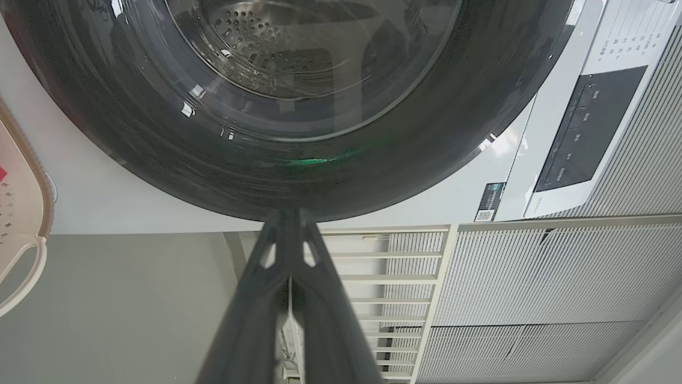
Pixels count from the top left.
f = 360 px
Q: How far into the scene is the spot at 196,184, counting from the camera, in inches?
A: ~16.1 inches
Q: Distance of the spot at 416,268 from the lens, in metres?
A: ~2.002 metres
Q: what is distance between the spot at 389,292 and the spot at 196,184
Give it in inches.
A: ~72.9 inches
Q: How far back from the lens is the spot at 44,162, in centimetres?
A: ~40.4 centimetres
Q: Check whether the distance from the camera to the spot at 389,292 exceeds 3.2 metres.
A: nope
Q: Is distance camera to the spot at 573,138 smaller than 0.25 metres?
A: nope
